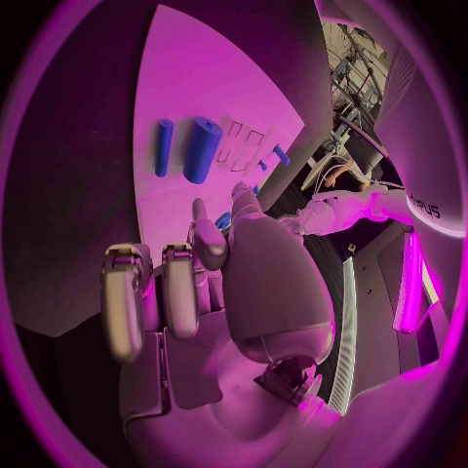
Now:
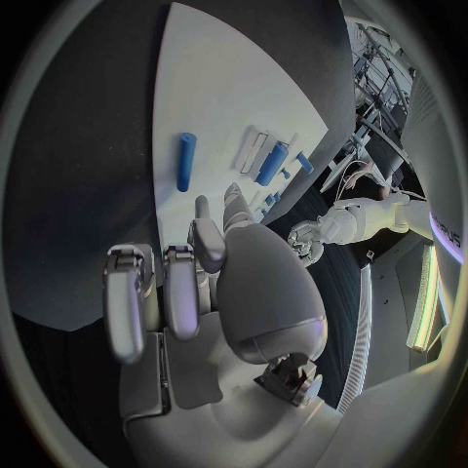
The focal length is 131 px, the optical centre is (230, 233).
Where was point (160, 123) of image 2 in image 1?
[141, 109]
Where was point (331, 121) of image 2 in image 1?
[307, 116]
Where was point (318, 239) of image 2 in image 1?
[298, 231]
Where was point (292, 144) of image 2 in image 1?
[268, 136]
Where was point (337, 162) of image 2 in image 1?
[317, 160]
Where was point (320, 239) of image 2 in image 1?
[299, 231]
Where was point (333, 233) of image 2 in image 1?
[312, 224]
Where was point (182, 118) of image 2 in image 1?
[162, 106]
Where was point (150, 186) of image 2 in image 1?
[130, 172]
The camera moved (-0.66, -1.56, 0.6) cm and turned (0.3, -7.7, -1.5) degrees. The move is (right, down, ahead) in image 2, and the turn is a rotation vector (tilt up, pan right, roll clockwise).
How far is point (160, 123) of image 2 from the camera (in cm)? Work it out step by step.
Match in image 1: (141, 109)
Lens distortion: too large to triangulate
Depth ≈ 7.9 cm
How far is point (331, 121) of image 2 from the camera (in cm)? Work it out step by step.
Match in image 1: (307, 116)
Lens distortion: too large to triangulate
Depth ≈ 22.5 cm
